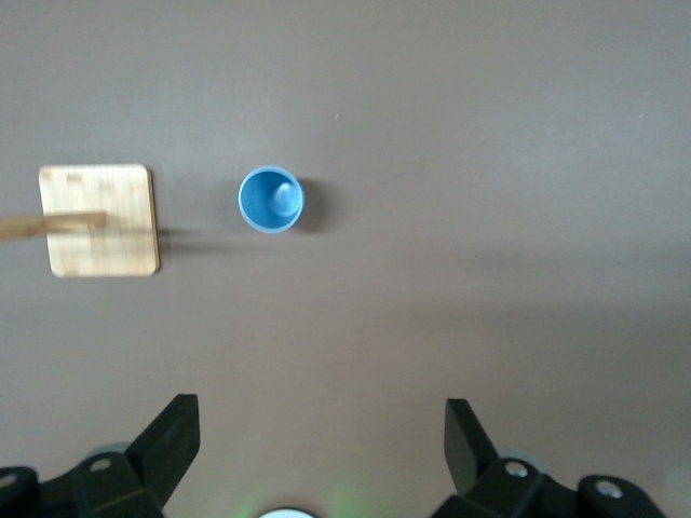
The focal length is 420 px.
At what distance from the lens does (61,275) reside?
24.77 inches

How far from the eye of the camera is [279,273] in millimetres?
633

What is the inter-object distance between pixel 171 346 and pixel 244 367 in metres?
0.119

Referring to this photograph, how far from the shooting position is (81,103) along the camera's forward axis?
596 mm

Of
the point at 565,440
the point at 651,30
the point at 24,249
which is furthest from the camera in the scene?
the point at 565,440

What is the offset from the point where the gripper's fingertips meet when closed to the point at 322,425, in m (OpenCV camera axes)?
(-0.032, 0.199, 0.508)

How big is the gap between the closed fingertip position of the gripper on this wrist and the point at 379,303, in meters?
0.478

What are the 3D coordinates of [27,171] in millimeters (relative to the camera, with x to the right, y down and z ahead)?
(-474, -137, 612)

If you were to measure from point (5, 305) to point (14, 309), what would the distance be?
1.4 centimetres

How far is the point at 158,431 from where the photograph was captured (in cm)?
12.6

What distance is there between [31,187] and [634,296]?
36.29 inches

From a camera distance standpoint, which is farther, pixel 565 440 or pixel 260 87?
pixel 565 440

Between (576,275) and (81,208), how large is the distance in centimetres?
74.6

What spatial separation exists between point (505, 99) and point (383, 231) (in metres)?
0.254

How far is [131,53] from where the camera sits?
1.919 ft

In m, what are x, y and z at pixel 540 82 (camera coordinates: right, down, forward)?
(0.270, -0.256, 0.586)

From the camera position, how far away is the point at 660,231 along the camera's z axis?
0.618m

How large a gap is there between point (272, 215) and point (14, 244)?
401 mm

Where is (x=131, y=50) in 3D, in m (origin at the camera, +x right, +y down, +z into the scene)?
(-0.307, -0.301, 0.584)

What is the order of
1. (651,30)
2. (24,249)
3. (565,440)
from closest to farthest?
(651,30) < (24,249) < (565,440)

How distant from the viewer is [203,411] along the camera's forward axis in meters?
0.670

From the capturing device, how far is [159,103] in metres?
0.596

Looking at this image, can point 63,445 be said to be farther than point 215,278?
Yes

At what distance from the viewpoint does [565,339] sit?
0.645 metres

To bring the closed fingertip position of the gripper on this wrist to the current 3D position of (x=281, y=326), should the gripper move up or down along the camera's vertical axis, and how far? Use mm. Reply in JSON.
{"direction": "down", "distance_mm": 35}

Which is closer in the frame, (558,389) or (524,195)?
(524,195)

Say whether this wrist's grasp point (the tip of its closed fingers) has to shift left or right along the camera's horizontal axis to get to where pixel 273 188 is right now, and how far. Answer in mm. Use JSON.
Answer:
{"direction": "left", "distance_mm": 98}
